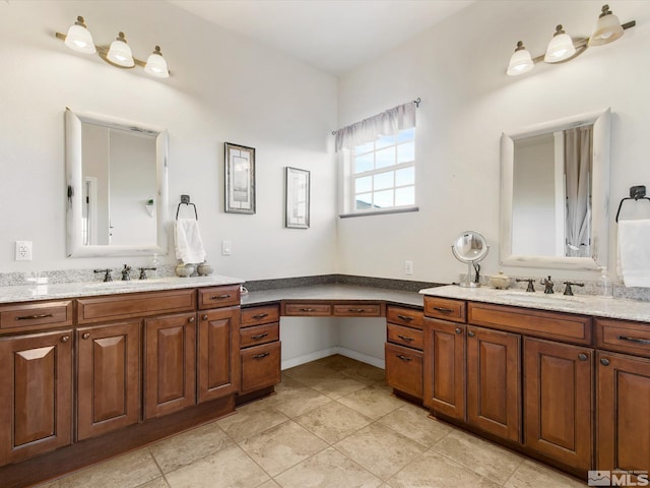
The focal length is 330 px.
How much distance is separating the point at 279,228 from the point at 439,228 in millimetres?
1528

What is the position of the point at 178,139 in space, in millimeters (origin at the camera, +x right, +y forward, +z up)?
(-1201, 2709, 852)

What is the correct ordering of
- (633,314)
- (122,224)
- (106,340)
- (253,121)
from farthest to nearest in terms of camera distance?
(253,121)
(122,224)
(106,340)
(633,314)

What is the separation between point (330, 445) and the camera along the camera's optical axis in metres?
2.06

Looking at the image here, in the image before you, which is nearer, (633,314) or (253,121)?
(633,314)

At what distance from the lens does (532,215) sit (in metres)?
2.37

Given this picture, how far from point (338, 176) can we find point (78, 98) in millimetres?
2422

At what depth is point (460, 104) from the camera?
109 inches

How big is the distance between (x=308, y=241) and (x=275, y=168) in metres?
0.84

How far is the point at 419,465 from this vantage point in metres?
1.87

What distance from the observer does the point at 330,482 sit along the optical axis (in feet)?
5.72

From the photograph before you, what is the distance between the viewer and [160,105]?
2623 millimetres

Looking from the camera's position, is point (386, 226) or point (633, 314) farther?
point (386, 226)

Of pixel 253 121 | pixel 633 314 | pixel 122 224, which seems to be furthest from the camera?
pixel 253 121

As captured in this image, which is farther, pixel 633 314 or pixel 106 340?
pixel 106 340

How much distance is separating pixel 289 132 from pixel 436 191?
159 cm

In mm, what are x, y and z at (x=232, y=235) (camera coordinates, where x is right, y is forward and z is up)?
(-843, 3004, 78)

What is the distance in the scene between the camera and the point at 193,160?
2789 mm

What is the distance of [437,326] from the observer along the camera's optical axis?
2307mm

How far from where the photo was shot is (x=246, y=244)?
122 inches

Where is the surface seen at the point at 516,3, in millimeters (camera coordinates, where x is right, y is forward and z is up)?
(1412, 2441, 1771)

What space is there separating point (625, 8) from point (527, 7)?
0.59 m

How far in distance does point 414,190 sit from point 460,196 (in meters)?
0.47
